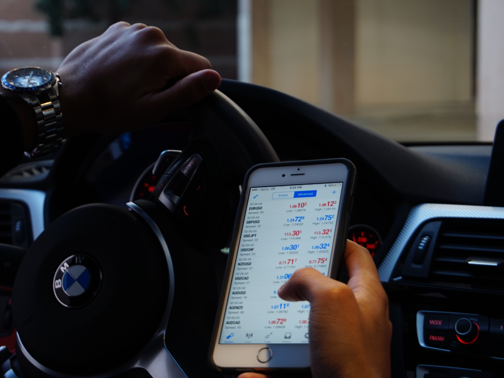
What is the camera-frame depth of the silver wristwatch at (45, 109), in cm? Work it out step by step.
Edge pixels: (22, 67), (56, 149)
Physical size across the view ≈ 7.1 cm
Apparent size = √((56 − 22)² + (149 − 67)²) = 89 px
Focal length ≈ 1150 px
Depth = focal length × physical size / apparent size = 1150 × 7.1 / 89 = 91.7 cm
